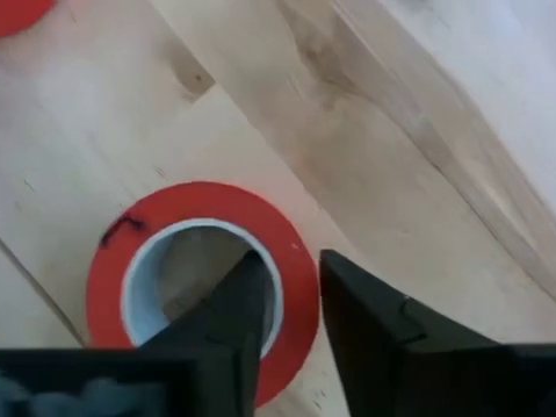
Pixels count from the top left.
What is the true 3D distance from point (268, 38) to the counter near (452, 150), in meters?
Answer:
0.070
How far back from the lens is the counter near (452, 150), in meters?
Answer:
0.125
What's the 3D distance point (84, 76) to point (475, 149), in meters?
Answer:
0.129
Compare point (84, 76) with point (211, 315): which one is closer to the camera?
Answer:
point (211, 315)
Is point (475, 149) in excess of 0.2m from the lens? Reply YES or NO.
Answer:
NO
